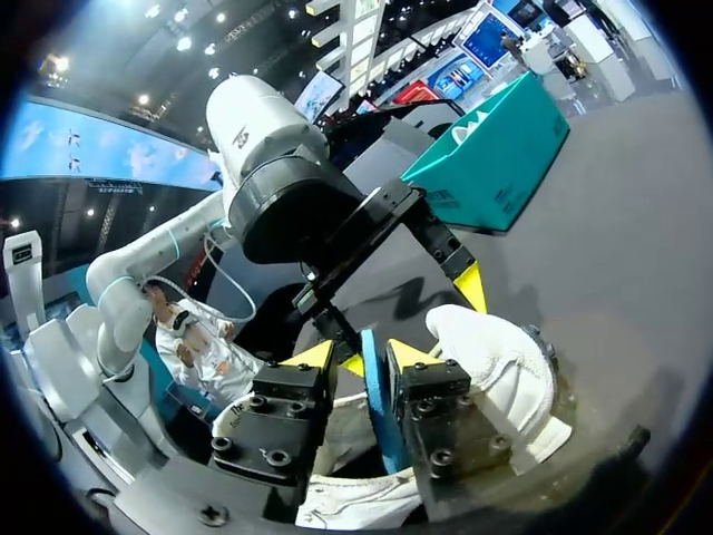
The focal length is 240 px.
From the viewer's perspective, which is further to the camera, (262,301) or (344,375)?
(262,301)

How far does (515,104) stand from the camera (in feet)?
0.855

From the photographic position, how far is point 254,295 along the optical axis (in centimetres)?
256.3

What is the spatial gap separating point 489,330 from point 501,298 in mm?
165

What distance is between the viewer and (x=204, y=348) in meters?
1.129

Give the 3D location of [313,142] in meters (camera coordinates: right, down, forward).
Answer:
(-0.043, -0.102, 0.190)

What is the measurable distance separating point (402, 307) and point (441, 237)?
0.941ft

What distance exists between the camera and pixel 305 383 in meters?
0.073

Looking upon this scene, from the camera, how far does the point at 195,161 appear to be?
4.387 m

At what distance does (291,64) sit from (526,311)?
6.987 metres

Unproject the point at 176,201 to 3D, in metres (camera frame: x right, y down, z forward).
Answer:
(-4.641, -1.406, 4.473)

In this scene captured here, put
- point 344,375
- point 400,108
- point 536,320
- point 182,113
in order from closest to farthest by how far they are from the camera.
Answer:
point 536,320, point 344,375, point 400,108, point 182,113

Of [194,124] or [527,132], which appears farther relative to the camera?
[194,124]

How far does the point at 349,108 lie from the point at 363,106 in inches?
16.59

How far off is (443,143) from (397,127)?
0.611ft

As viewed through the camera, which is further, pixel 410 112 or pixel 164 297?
pixel 410 112

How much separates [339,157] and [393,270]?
7.439ft

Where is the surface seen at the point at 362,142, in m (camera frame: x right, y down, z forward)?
(0.011, -1.306, 2.465)

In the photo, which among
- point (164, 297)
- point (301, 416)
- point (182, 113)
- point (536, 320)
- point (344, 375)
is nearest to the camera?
point (301, 416)

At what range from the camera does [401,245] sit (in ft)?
2.254

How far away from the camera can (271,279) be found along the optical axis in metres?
2.570

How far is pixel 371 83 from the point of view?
560.9cm

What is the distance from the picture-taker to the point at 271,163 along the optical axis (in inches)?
4.57
